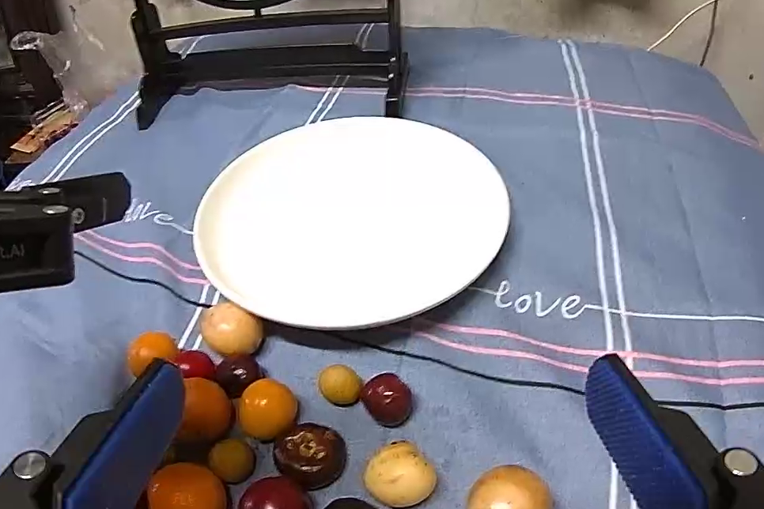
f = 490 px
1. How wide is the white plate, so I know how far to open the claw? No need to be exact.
253 mm
